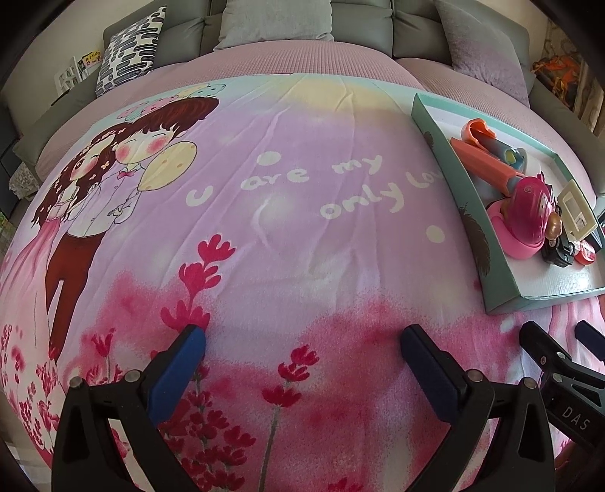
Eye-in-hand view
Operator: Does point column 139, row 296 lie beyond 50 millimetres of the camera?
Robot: yes
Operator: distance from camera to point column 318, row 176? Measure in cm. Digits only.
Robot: 16
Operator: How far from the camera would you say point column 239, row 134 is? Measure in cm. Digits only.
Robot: 19
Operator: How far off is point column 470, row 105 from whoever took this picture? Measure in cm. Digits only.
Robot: 31
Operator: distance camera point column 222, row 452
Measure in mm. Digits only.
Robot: 75
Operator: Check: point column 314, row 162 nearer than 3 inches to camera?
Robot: no
